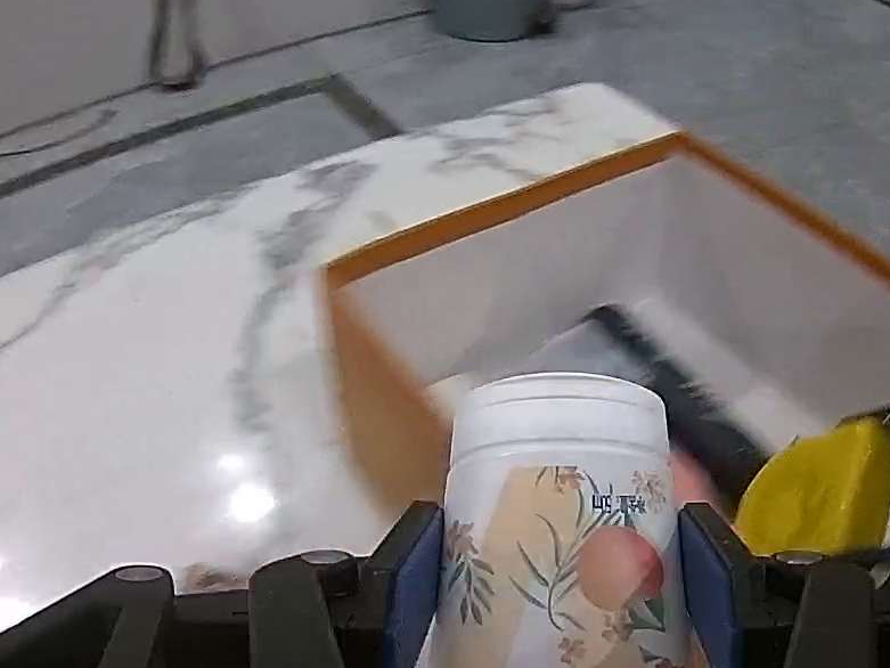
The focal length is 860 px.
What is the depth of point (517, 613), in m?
0.126
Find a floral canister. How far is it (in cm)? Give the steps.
Pixel: (555, 563)
Opposite edges: (446, 558), (676, 571)
Apparent span = √((676 − 446)² + (571 − 558)²) = 230 px
Actual span ≈ 3.7 cm
Depth = focal length × actual span / apparent span = 860 × 3.7 / 230 = 13.8 cm
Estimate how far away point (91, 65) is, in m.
1.406
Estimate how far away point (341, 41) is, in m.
1.703
